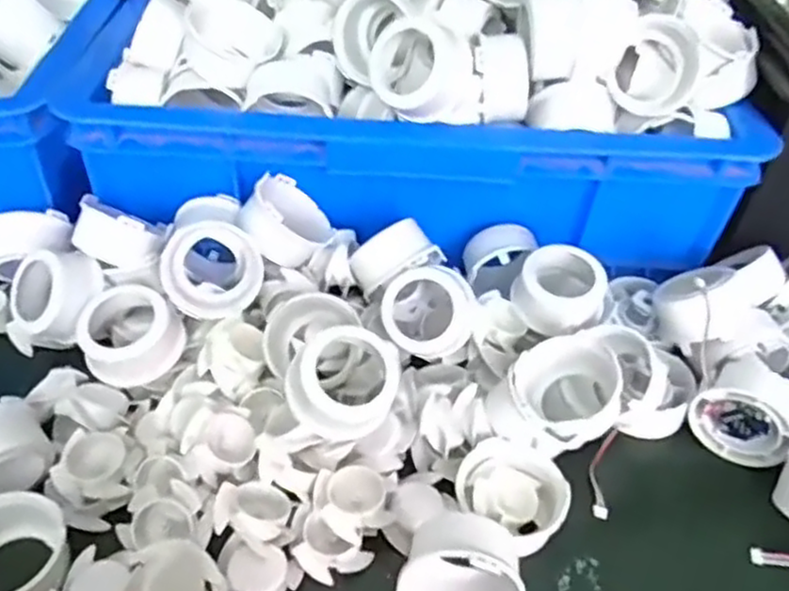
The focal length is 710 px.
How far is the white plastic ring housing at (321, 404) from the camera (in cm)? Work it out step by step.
Opposite edges: (343, 324), (343, 441)
Physical span: about 5.7 cm
Span in the image = 441 - 324 = 117 px
Depth = focal length * physical span / span in the image = 710 * 5.7 / 117 = 34.6 cm
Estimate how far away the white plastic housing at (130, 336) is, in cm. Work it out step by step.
Opposite edges: (75, 335), (186, 335)
Physical span: about 6.2 cm
Span in the image = 186 - 75 = 111 px
Depth = focal length * physical span / span in the image = 710 * 6.2 / 111 = 39.7 cm
